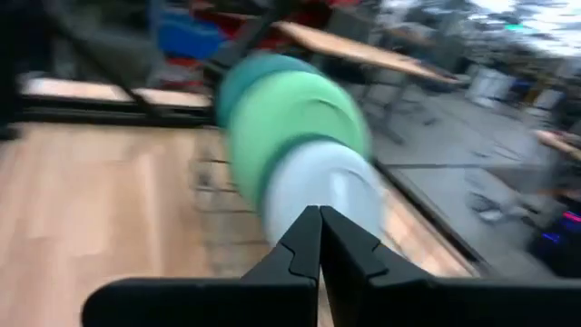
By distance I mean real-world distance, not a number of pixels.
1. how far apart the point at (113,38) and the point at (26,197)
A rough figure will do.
211 centimetres.
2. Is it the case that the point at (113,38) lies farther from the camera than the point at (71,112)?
Yes.
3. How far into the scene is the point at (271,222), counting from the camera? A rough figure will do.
35 centimetres.
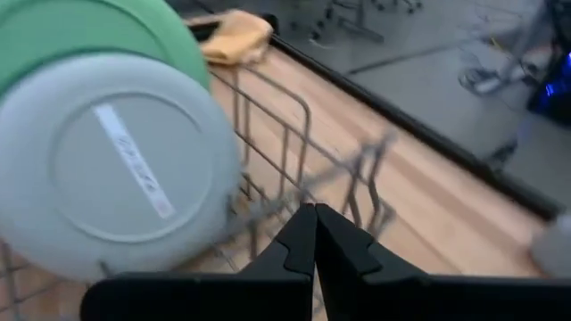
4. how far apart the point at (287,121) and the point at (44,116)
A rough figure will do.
33 centimetres.
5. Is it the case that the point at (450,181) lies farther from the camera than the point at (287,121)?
No.
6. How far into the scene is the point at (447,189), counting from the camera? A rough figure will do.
37 centimetres.
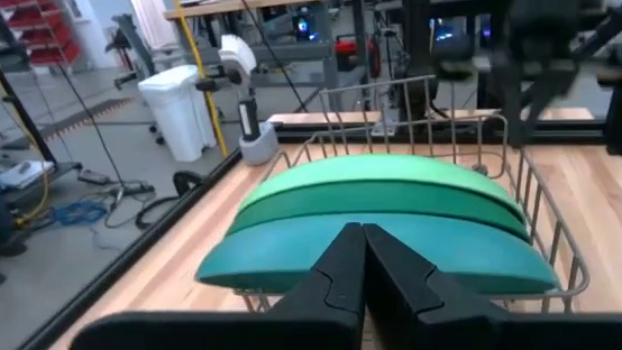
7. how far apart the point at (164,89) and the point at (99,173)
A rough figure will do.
98 centimetres.
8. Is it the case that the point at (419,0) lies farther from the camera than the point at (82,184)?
No.
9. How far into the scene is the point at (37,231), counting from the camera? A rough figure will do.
240 centimetres.
